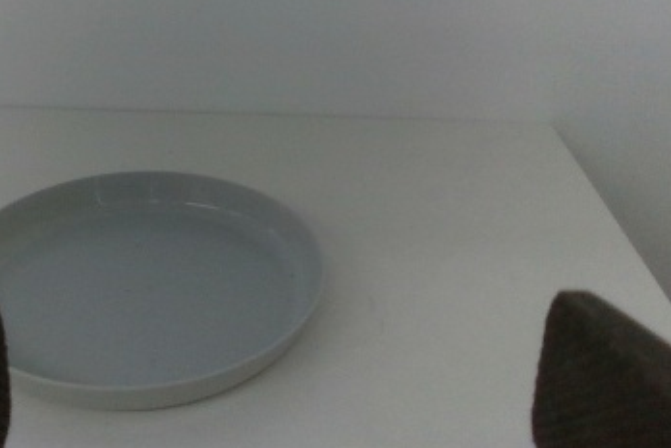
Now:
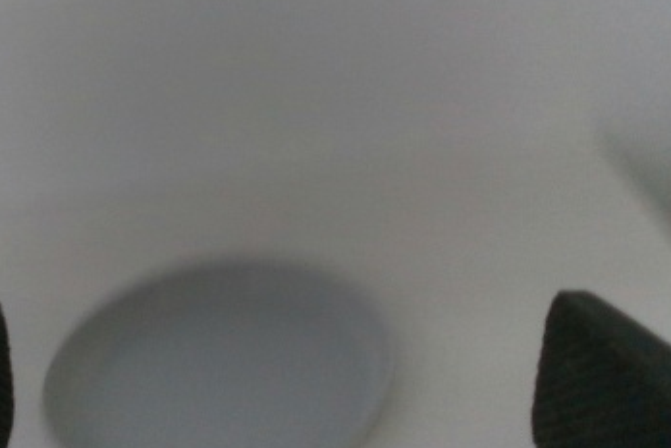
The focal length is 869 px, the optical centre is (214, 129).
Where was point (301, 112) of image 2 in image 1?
[270, 46]
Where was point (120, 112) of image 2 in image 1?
[86, 16]
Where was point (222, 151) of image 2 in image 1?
[184, 74]
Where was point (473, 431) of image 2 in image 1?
[400, 351]
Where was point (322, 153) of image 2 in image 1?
[285, 93]
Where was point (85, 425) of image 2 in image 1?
[1, 296]
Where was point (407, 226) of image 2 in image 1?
[360, 169]
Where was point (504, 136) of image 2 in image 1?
[467, 103]
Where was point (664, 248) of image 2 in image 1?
[611, 220]
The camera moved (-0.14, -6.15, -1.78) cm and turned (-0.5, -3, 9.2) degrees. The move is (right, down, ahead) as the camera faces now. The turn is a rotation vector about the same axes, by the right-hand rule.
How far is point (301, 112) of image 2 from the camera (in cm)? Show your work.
Same point in image 1: (270, 46)
Lens distortion: small
Without the rotation = (270, 46) rotated by (0.5, 3, -9.2) degrees = (301, 26)
Disparity in y = 26 − 112 = -86 px
Pixels from centre = 26 − 129 = -103 px
Depth = (focal length × move down − pixels from centre × move ahead) ÷ disparity = (869 × (-6.15) − (-103) × (-1.78)) ÷ (-86) = (-5344.35 − 183.34) ÷ (-86) = -5527.69 ÷ (-86) = 64.3 cm
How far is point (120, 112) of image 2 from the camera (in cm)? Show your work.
Same point in image 1: (86, 16)
Lens distortion: small
Without the rotation = (86, 16) rotated by (0.5, 3, -9.2) degrees = (115, 27)
Disparity in y = 27 − 112 = -85 px
Pixels from centre = 27 − 129 = -102 px
Depth = (focal length × move down − pixels from centre × move ahead) ÷ disparity = (869 × (-6.15) − (-102) × (-1.78)) ÷ (-85) = (-5344.35 − 181.56) ÷ (-85) = -5525.91 ÷ (-85) = 65.0 cm
